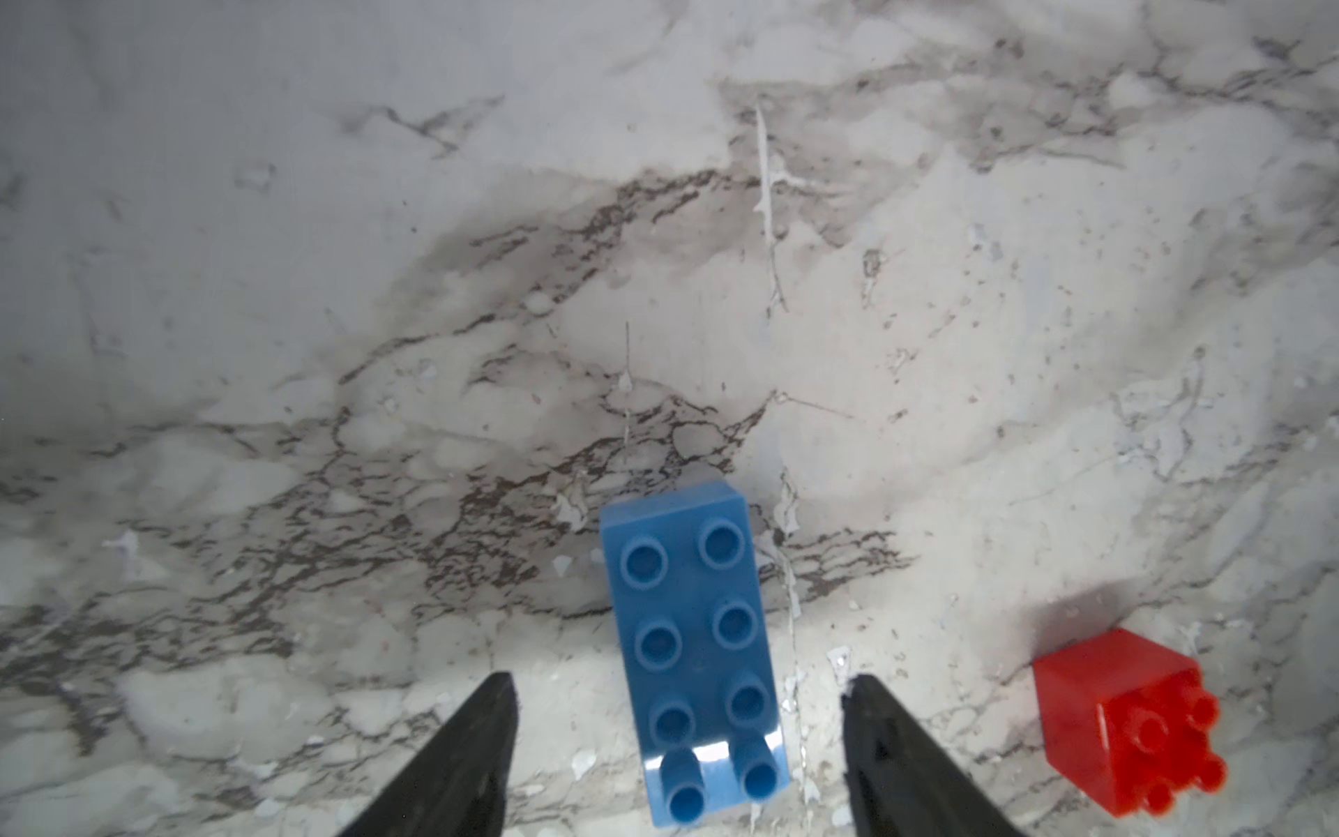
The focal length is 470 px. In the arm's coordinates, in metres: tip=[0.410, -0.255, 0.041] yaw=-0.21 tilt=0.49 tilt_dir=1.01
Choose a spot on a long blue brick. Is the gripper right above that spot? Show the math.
Long blue brick: at (692, 653)
Going straight down, the gripper lands at: (676, 692)
Offset right in the picture: about 0.004 m
Offset up in the picture: about 0.007 m
Picture right, in the arm's axes = (cos(yaw), sin(yaw)) = (cos(-0.21), sin(-0.21)) = (0.978, -0.208)
Picture up, in the arm's axes = (-sin(yaw), cos(yaw)) = (0.208, 0.978)
Move = offset right * picture right + offset up * picture up = 0.004 * (0.978, -0.208) + 0.007 * (0.208, 0.978) = (0.005, 0.006) m
Target = tip + move = (0.410, -0.255) + (0.005, 0.006) = (0.415, -0.249) m
Length of the move = sqrt(0.005^2 + 0.006^2) = 0.008 m
Lined up (within 0.02 m)? 0.008 < 0.02, so yes
